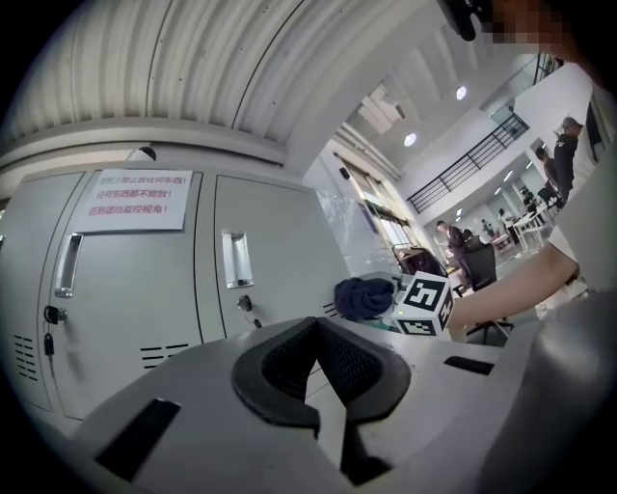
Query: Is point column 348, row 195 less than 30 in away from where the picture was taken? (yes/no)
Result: no
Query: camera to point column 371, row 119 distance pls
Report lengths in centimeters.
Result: approx. 316.8 cm
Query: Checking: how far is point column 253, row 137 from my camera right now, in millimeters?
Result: approx. 1049 mm
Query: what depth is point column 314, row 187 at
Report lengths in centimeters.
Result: approx. 143.3 cm
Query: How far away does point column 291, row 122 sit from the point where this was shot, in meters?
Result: approx. 1.078 m
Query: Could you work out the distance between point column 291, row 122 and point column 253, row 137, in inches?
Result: approx. 14.8 in
